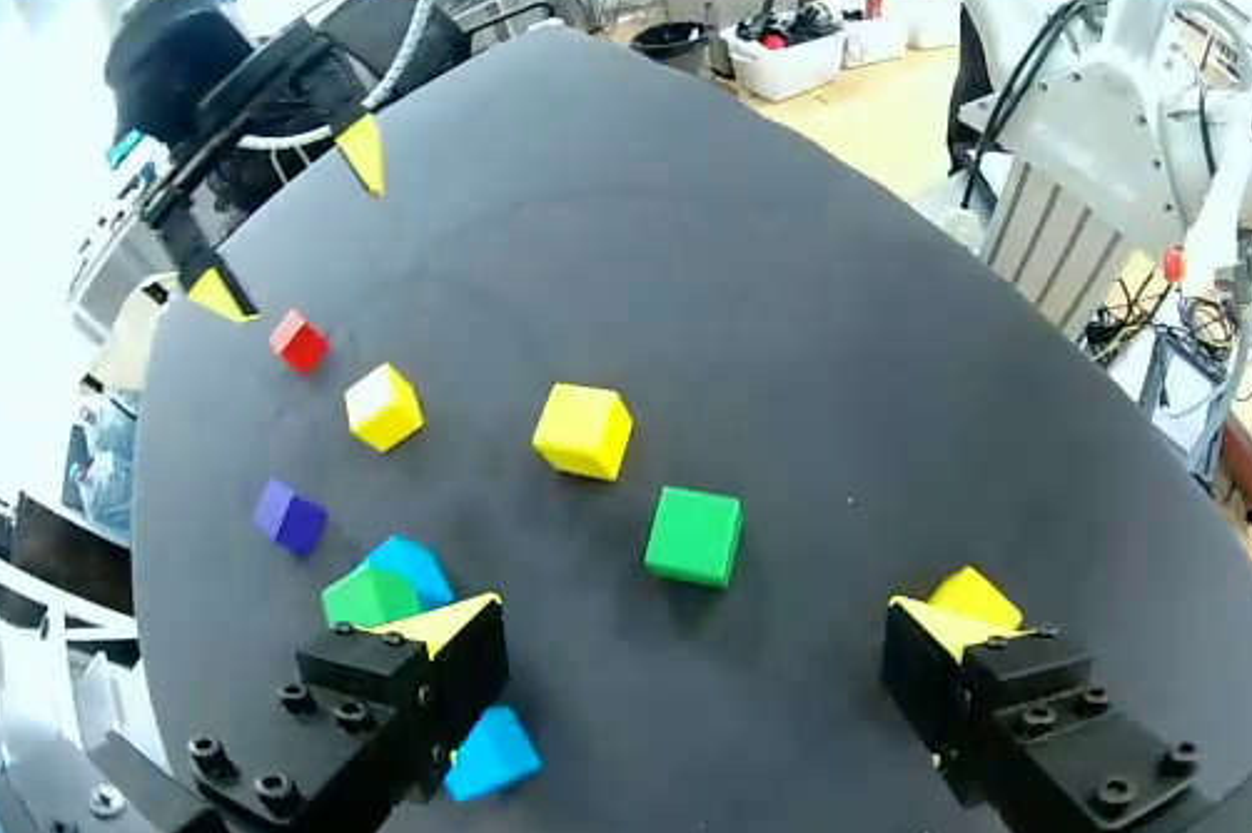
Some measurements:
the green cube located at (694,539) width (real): 3.1 cm
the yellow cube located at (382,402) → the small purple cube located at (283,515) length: 8.9 cm
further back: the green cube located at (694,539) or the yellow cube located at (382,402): The yellow cube
